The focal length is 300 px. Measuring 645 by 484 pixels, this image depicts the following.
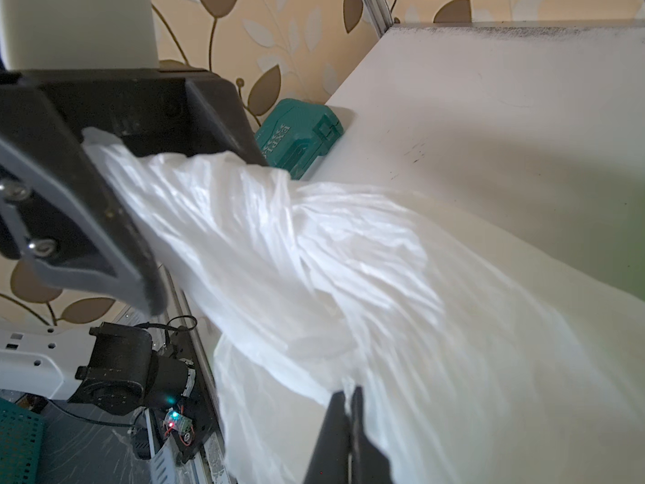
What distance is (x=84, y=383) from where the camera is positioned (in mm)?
375

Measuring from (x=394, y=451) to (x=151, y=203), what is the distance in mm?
109

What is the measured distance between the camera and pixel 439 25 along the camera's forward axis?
59.9 cm

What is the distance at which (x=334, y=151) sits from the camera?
1.889ft

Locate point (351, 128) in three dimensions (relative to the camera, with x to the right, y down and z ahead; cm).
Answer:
(5.8, -20.7, 58.3)

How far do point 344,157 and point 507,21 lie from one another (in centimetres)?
34.7

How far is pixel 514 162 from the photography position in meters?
0.359

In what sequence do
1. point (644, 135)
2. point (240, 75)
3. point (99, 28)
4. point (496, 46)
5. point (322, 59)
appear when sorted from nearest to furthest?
point (99, 28) → point (644, 135) → point (496, 46) → point (240, 75) → point (322, 59)

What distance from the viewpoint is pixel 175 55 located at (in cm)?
57.6

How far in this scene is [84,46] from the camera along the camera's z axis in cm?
12.2

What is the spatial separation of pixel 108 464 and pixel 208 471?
22.6 cm

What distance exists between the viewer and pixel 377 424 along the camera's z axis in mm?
99

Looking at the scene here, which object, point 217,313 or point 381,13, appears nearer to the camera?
point 217,313

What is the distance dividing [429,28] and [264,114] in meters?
0.390

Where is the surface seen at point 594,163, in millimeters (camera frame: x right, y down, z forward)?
(295, -79, 307)

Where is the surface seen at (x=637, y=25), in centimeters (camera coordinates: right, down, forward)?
(40.6, -26.0, 35.4)

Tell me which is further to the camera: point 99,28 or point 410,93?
point 410,93

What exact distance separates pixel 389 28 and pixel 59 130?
0.786m

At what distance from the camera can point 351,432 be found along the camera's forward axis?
7.7cm

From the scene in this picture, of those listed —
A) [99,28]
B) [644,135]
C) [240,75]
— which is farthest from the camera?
[240,75]

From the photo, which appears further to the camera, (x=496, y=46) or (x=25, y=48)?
(x=496, y=46)

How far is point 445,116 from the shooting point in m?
0.461

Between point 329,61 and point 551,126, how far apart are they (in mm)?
534
